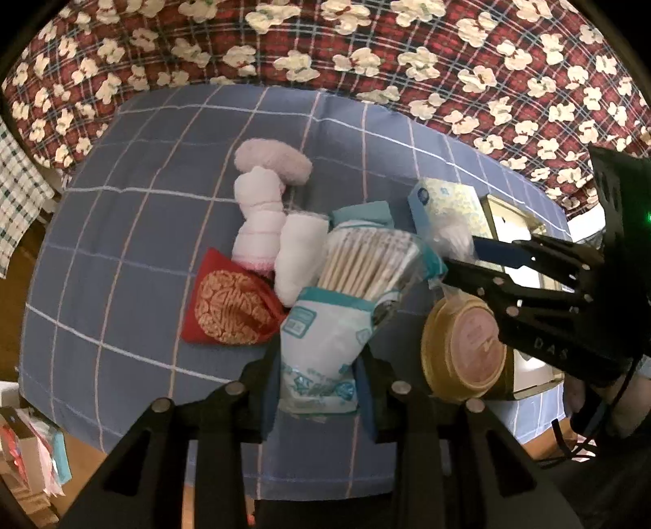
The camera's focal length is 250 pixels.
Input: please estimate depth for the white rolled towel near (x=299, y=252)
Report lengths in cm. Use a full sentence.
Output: Seen from the camera, the white rolled towel near (x=299, y=252) lies at a depth of 19.4 cm.
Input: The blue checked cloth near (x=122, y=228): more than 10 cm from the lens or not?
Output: Yep
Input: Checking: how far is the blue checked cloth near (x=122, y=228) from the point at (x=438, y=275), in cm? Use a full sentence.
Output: A string stretched from the blue checked cloth near (x=122, y=228) to the point at (x=438, y=275) would measure 30.9 cm.
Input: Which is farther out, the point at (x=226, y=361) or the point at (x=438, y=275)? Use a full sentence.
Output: Comparing how far the point at (x=226, y=361) and the point at (x=438, y=275) are from the camera, the farther is the point at (x=226, y=361).
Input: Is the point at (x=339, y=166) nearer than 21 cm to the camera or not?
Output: Nope
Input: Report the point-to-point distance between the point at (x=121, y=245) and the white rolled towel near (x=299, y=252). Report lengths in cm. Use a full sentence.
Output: distance from the point at (x=121, y=245) to the white rolled towel near (x=299, y=252) is roughly 20.7 cm
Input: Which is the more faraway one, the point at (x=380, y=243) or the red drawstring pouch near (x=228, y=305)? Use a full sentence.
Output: Between the point at (x=380, y=243) and the red drawstring pouch near (x=228, y=305), the more distant from the lens is the red drawstring pouch near (x=228, y=305).
